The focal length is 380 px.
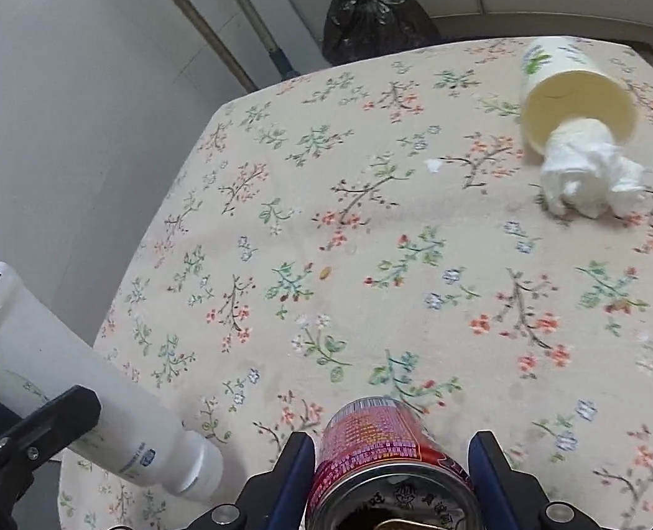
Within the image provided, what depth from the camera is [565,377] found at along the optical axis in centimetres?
15.4

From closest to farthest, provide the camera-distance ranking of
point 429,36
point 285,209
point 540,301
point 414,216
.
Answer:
point 540,301 < point 414,216 < point 285,209 < point 429,36

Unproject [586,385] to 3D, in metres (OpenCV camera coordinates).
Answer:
(0.124, 0.054, 0.147)

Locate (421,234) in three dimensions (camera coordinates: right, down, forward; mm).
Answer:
(58, -19, 231)

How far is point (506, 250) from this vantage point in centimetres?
20.0

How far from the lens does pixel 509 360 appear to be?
17.2 cm

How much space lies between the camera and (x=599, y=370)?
0.482 ft

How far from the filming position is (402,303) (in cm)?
21.6

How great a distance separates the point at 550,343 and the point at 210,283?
0.811ft

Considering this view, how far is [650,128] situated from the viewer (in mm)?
187

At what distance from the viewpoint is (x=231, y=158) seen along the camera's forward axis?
36.0cm

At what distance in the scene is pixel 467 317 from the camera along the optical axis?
7.62 inches

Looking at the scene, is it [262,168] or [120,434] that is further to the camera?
[262,168]

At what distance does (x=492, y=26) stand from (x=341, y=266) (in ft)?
2.347

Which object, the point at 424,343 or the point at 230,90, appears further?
the point at 230,90

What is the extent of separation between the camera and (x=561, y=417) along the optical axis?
0.481 feet

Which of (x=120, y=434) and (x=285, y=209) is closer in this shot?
(x=120, y=434)

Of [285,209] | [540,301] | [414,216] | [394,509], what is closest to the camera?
[394,509]

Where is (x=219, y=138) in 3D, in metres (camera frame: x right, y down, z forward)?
(-0.117, -0.139, 0.390)

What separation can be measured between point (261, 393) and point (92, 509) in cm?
26.6

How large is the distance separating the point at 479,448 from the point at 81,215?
0.489 m

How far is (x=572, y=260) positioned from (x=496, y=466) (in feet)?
0.481

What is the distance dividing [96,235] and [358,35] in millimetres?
510
